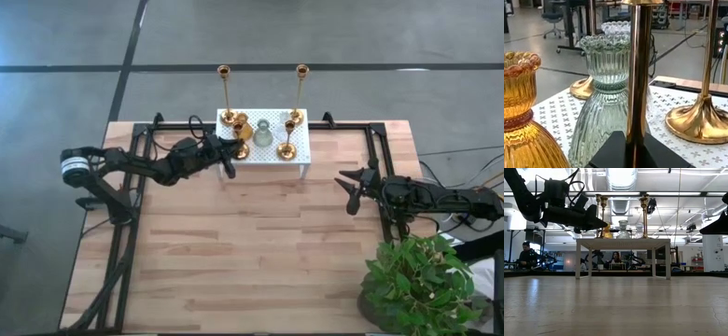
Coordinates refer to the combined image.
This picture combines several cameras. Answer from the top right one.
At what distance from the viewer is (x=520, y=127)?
132 millimetres

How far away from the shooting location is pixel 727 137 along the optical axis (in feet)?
0.699

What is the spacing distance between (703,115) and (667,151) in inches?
6.17

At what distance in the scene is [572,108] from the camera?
28.1 centimetres

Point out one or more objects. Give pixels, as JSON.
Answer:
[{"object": "amber glass holder", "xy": [511, 143]}]

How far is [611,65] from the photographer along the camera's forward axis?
0.165 metres

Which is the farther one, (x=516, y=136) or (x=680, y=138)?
(x=680, y=138)

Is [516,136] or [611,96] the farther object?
[611,96]

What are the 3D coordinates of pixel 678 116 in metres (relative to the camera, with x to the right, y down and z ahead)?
(0.058, 0.031, 0.241)

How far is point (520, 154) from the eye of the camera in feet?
0.423

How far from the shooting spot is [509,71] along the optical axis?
0.114m

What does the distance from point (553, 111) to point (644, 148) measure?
0.659 ft

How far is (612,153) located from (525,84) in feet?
0.208

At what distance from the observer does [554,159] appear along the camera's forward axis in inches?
5.56

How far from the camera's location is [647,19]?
0.080 meters

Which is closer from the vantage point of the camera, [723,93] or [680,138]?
[680,138]

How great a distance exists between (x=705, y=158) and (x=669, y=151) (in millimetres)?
124

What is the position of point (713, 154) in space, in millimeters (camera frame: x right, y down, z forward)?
(75, 55, 197)
